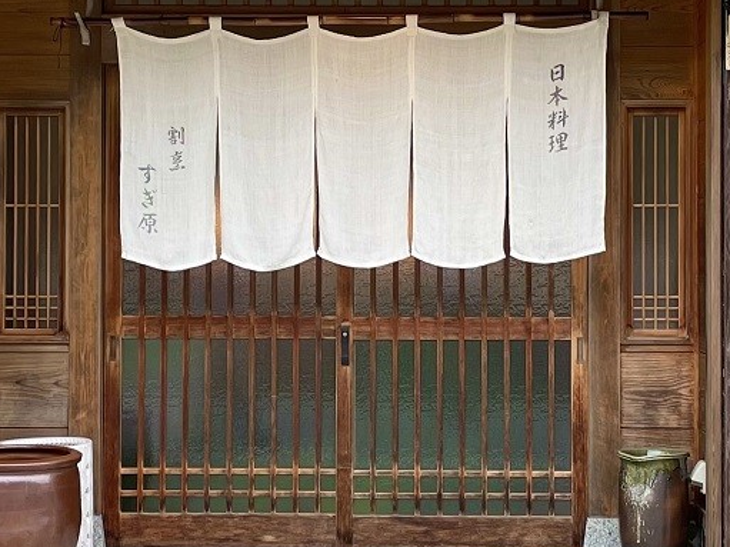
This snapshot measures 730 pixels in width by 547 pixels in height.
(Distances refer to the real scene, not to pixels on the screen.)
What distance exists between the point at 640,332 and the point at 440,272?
1.14m

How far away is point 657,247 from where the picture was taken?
8886mm

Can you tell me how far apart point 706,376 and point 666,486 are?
1.99 ft

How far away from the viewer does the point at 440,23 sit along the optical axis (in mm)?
8664

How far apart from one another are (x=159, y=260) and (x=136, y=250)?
130 millimetres

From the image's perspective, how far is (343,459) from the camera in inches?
355

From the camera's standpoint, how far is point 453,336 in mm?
8966

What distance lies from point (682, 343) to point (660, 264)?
44 cm

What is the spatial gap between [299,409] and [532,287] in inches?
56.8

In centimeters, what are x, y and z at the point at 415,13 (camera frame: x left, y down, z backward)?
(-26, -137, -848)

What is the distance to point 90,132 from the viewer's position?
29.4 ft

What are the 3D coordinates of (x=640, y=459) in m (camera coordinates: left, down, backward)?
(-1.44, 0.96, -8.60)

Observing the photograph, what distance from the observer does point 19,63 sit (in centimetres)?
889

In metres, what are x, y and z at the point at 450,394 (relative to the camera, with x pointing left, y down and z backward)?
(-0.47, 0.66, -9.02)

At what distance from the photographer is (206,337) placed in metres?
9.01

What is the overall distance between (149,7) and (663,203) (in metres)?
2.99

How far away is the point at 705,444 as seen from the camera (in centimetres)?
874

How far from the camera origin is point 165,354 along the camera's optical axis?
9.02 meters
